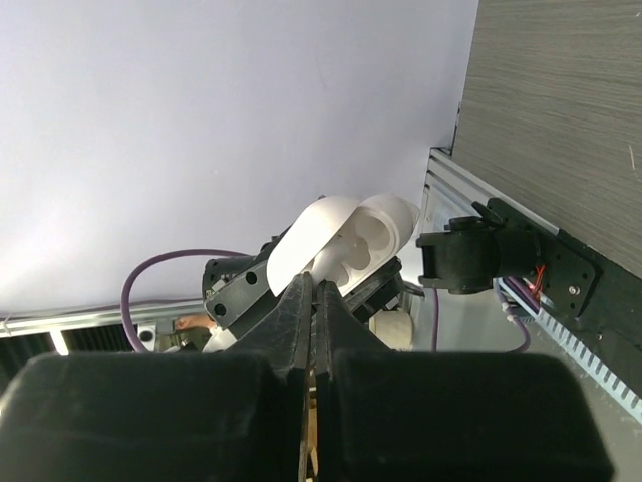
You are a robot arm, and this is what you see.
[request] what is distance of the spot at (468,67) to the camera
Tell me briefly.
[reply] The spot at (468,67) appears at a camera distance of 0.603 meters.
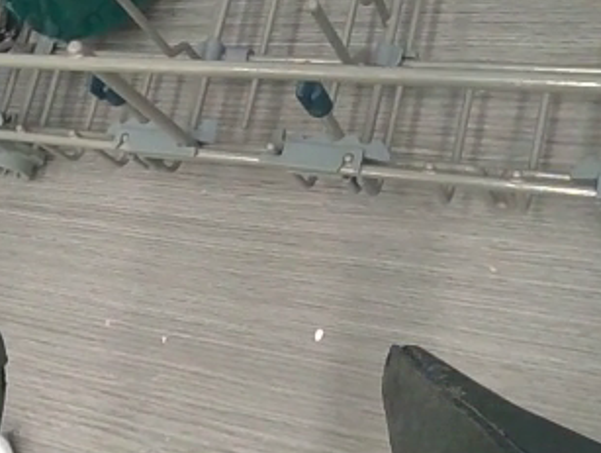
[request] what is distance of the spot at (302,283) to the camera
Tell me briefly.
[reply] The spot at (302,283) appears at a camera distance of 0.366 meters.
